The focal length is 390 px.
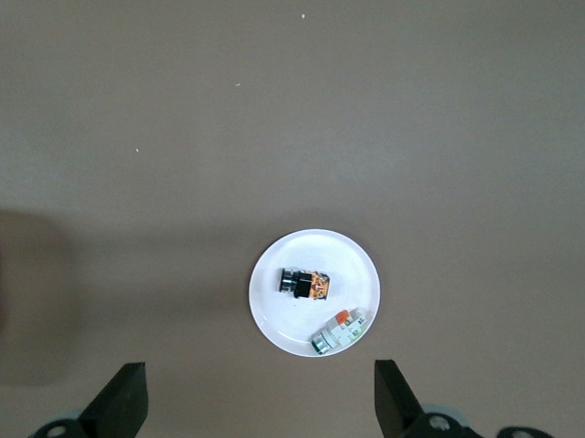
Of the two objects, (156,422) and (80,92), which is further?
(156,422)

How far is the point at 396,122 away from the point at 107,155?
1.333 ft

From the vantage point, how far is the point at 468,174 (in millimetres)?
556

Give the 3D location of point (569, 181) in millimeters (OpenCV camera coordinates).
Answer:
(399, -54, 561)

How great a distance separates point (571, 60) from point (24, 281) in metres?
0.836

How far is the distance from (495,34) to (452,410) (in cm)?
54.8

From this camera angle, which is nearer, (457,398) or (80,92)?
(80,92)

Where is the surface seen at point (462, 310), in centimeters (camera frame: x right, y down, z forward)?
(25.0, 13.5, 56.9)

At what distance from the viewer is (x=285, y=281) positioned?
0.528 metres

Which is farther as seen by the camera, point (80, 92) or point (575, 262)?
point (575, 262)

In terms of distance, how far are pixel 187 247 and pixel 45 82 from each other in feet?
0.982

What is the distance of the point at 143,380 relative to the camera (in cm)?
14.6

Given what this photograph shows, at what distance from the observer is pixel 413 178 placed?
554 mm

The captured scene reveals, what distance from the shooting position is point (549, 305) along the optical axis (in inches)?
22.55

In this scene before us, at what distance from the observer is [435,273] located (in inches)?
22.20

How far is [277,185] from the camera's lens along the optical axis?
548 mm

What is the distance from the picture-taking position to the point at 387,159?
551mm

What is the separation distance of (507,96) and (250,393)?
565mm

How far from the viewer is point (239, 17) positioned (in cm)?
53.0

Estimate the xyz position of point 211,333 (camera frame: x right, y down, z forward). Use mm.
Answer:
(-118, 168, 559)

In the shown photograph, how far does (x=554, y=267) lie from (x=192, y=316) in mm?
534
